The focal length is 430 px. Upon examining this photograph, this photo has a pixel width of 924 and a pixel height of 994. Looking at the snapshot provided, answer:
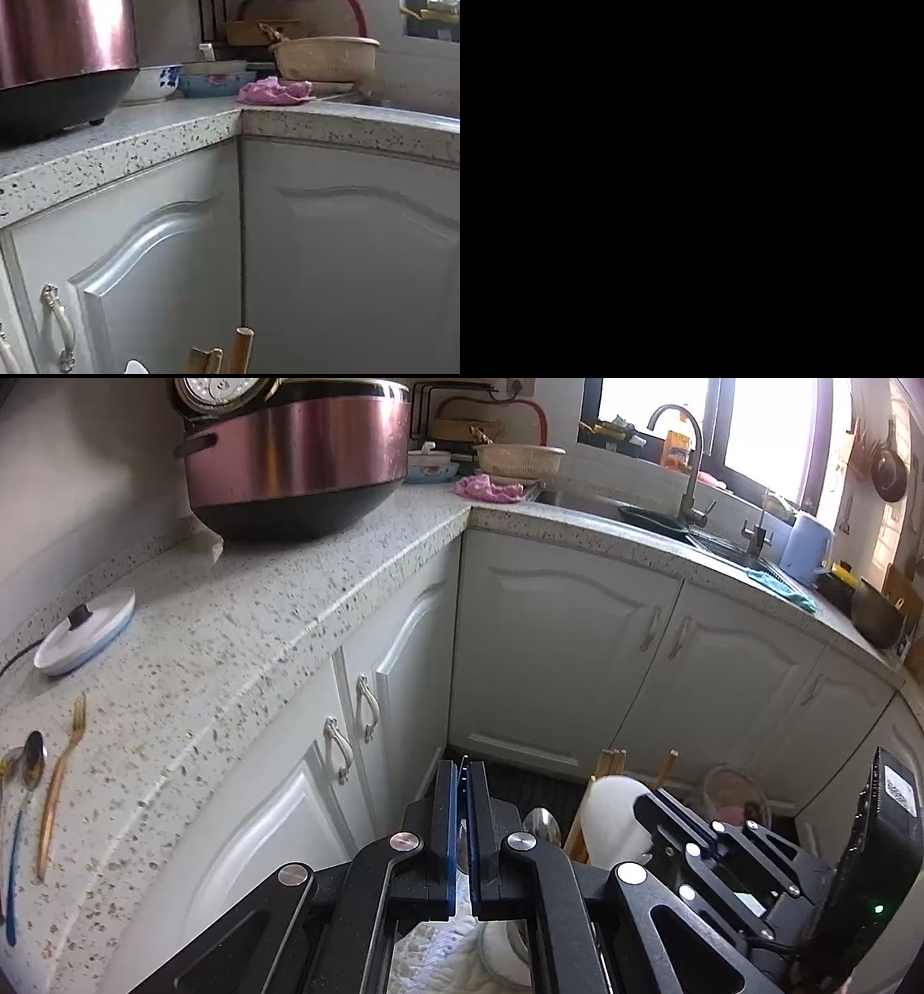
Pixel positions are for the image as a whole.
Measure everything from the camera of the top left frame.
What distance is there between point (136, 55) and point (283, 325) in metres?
0.53

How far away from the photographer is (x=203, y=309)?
672 mm

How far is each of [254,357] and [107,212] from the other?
51.8cm

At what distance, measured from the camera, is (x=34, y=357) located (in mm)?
379

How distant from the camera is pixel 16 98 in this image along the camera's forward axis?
0.43 meters

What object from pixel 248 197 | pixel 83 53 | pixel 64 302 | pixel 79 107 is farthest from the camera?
pixel 248 197

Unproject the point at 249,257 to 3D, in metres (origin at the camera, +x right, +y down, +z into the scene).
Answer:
(0.036, 0.125, 0.768)

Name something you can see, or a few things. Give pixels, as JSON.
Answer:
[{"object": "white spoon", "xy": [137, 373]}]

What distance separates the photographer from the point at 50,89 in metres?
0.44

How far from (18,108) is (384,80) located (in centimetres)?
93.7

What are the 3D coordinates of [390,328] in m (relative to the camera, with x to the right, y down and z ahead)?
(0.274, 0.218, 0.660)

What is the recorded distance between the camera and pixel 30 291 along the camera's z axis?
1.224ft

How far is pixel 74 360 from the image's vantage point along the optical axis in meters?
0.42

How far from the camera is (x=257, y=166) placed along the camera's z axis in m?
0.71

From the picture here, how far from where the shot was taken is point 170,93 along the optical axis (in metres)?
0.88

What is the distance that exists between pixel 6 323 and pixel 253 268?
1.613 feet

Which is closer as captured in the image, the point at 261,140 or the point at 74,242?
the point at 74,242

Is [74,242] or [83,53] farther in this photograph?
[83,53]
